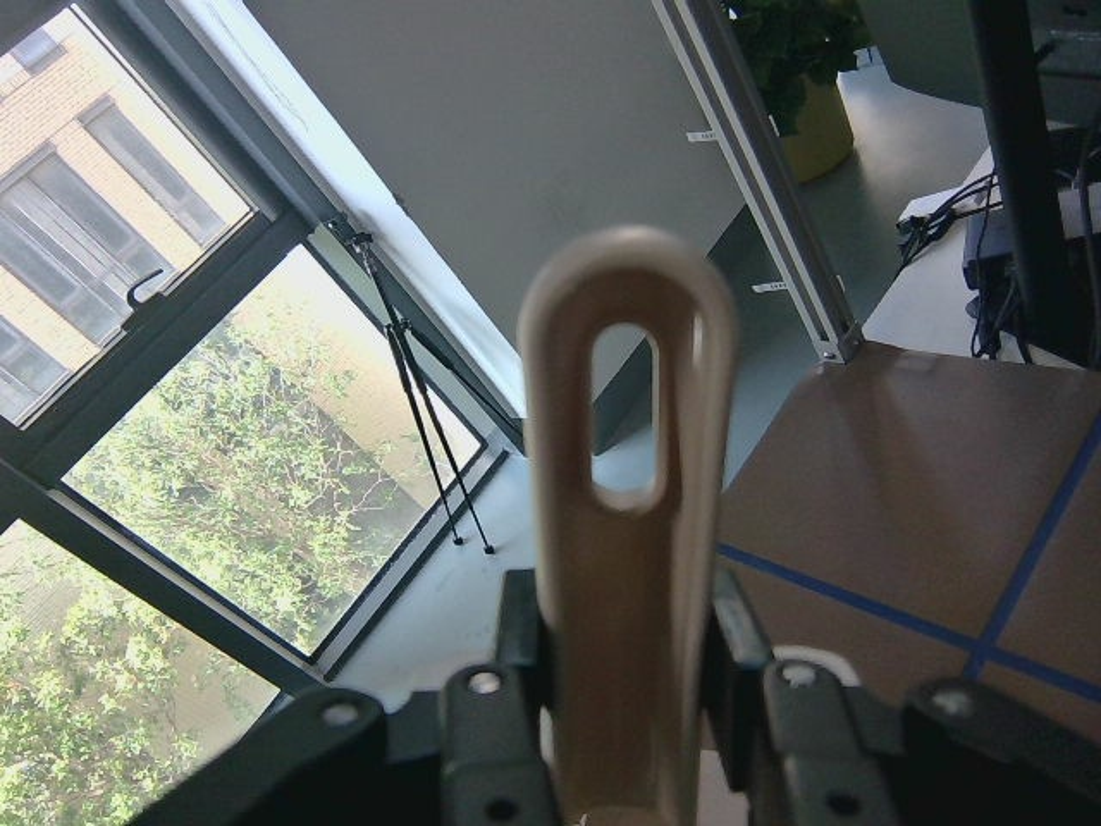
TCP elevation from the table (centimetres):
39.6
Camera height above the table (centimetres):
51.7
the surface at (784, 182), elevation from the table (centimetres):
18.9
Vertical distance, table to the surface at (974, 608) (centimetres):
0.0
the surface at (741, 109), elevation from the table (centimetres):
25.7
